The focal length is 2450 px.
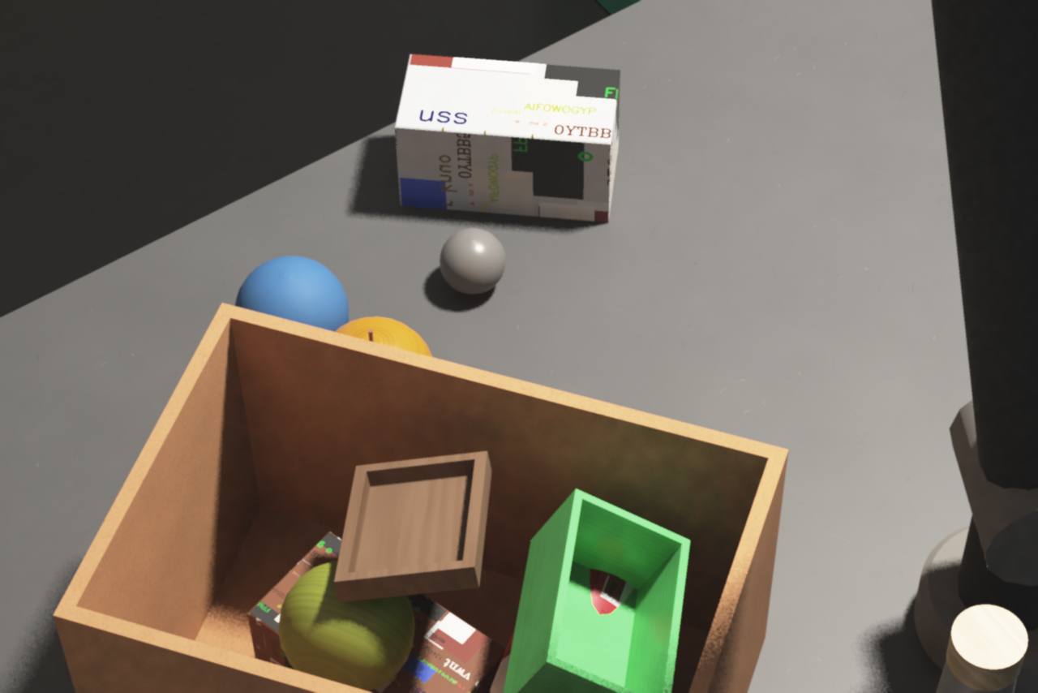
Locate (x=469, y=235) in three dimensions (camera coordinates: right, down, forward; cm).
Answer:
(-3.0, -6.6, 145.9)

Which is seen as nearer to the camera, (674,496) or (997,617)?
(997,617)

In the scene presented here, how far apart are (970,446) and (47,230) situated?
1563 millimetres

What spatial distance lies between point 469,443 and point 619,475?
0.267ft

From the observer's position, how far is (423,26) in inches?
109.69

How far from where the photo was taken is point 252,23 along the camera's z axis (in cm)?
279.3

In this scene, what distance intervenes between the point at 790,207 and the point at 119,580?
0.533 meters

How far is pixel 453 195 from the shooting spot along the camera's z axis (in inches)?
59.63

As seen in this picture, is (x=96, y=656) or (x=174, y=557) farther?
(x=174, y=557)

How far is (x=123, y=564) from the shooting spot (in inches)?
46.84

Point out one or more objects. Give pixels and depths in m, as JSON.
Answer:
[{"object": "ball", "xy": [472, 260], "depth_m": 1.453}, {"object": "box", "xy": [508, 137], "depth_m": 1.469}]

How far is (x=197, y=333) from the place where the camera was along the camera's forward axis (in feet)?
4.809

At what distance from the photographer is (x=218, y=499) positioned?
1.305 metres

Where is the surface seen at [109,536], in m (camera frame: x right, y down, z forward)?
(-0.195, 0.091, 1.166)

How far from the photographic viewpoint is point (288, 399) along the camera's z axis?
129.0cm

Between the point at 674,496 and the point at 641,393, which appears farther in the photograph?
the point at 641,393

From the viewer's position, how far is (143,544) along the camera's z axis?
1210mm

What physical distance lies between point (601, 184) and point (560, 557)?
0.389 metres
